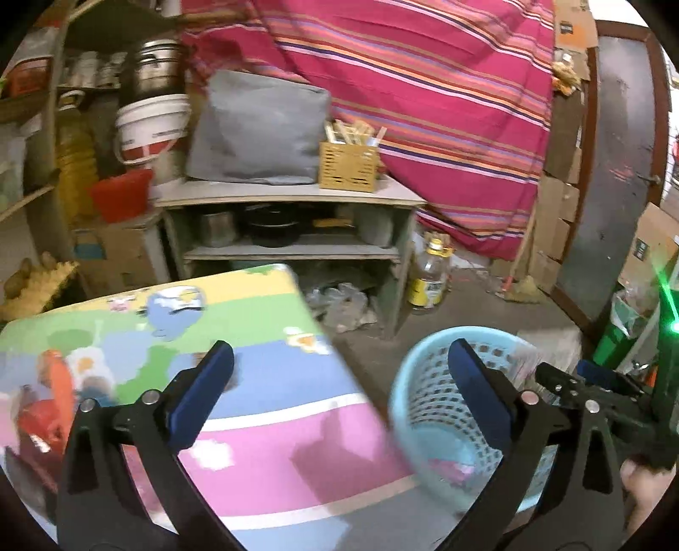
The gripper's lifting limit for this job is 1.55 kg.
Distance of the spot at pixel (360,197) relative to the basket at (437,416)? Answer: Around 55.6 centimeters.
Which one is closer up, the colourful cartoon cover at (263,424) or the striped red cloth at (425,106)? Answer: Looks like the colourful cartoon cover.
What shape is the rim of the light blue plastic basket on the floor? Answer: Round.
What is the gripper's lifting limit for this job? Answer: 1.55 kg.
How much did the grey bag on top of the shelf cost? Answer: Can't tell from the photo.
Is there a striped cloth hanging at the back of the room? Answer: Yes, there is.
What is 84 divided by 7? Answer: 12.
